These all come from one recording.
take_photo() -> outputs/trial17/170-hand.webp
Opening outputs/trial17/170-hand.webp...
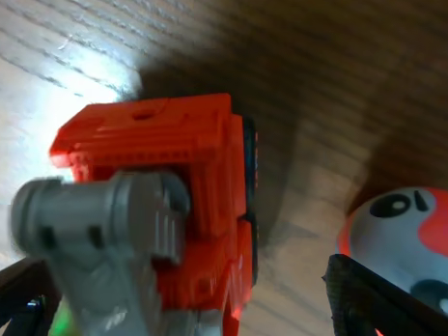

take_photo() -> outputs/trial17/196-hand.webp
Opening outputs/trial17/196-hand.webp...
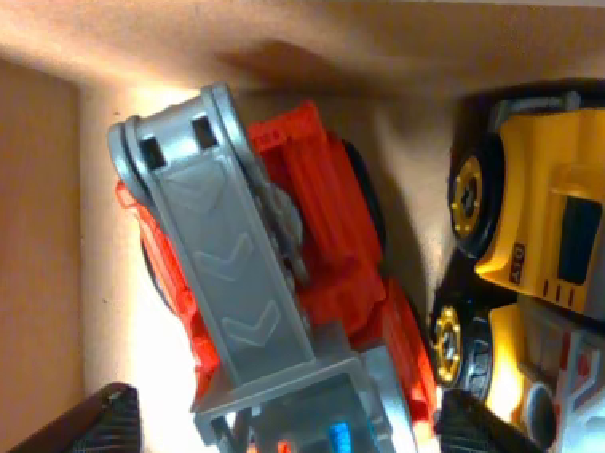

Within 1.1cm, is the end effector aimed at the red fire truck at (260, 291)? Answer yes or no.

no

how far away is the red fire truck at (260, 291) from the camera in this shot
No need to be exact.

~10cm

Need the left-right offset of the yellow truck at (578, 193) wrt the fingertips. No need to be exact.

6cm right

